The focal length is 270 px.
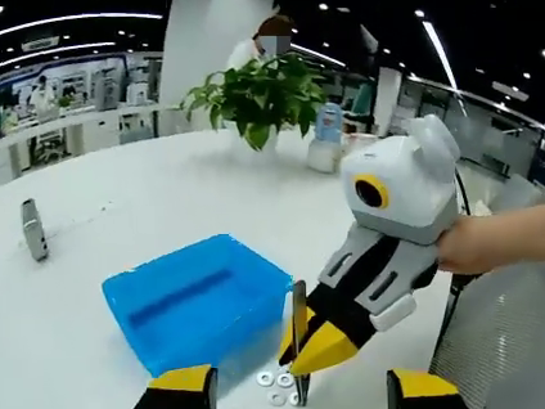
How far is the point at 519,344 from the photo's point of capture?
0.153 m

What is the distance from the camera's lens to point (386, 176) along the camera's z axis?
0.502 ft

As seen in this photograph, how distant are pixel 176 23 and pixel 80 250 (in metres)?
3.560

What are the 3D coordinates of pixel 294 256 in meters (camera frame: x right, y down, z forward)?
(0.032, 0.076, 0.387)

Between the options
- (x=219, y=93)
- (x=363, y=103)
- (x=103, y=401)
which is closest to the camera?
(x=103, y=401)

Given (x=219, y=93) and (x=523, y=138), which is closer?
(x=219, y=93)

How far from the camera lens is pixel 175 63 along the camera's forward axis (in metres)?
2.923

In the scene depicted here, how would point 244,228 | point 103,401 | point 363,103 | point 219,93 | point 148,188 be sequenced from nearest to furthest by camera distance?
point 103,401, point 244,228, point 148,188, point 219,93, point 363,103

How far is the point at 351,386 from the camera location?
0.198 metres

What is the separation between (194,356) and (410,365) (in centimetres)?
21.3

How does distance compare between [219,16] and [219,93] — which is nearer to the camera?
[219,93]

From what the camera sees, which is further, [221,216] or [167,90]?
[167,90]

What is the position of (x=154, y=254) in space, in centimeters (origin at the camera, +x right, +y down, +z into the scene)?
(-17.1, 6.6, 36.1)

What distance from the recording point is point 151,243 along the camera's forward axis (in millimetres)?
383

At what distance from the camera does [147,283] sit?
0.258m

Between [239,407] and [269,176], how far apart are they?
580 millimetres

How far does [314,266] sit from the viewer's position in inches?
14.48

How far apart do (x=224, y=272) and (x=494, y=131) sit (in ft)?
17.716

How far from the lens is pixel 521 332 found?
0.531ft

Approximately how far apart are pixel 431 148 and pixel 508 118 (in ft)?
17.814

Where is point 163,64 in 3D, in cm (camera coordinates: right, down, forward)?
(-149.5, -189.7, 310.0)

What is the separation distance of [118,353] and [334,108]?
0.763 m

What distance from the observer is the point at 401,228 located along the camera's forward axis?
0.548 feet
